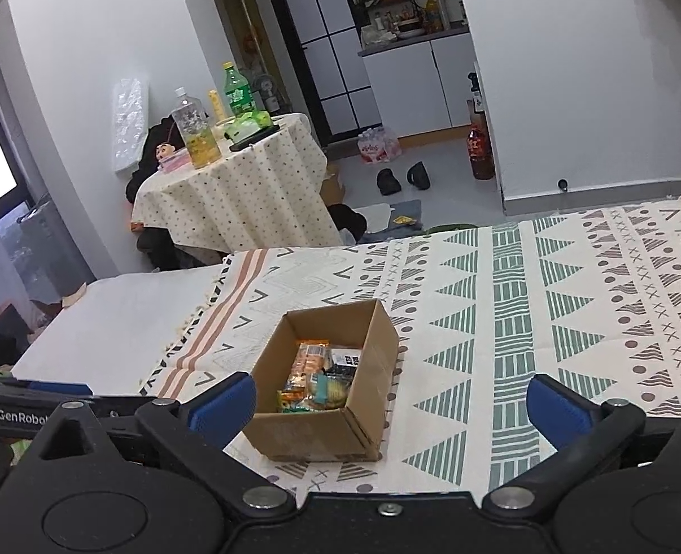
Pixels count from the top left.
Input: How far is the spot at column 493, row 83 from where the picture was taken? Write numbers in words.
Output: five feet
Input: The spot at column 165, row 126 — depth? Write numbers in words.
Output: six feet
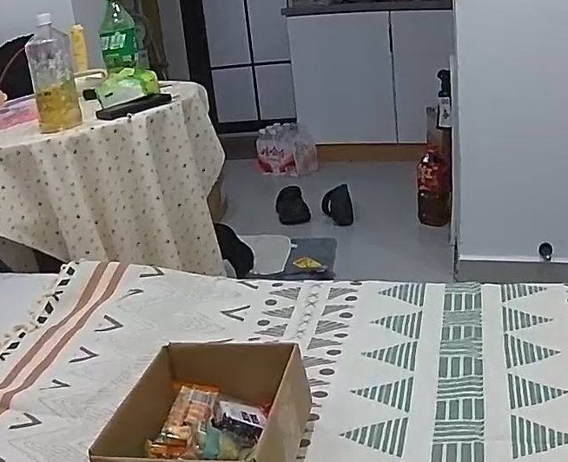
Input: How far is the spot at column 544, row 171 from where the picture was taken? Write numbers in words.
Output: six feet
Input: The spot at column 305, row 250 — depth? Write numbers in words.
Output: seven feet
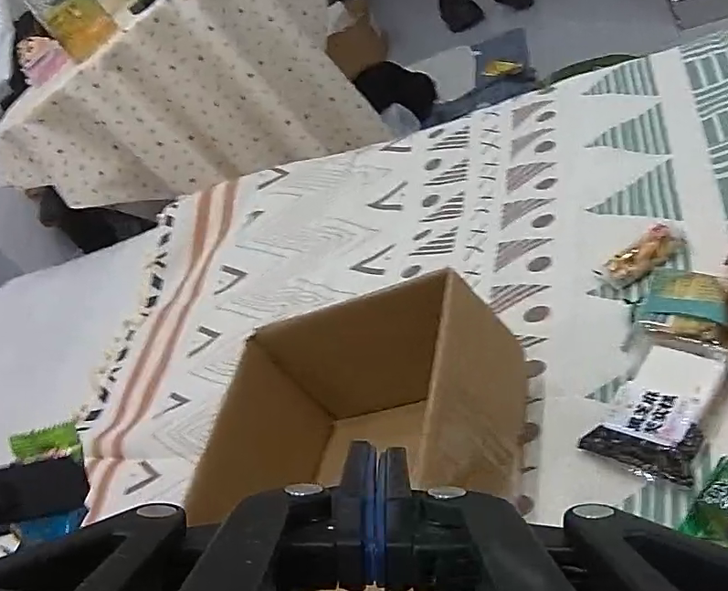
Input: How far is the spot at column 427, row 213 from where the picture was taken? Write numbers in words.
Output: two feet
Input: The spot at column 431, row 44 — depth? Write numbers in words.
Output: seven feet
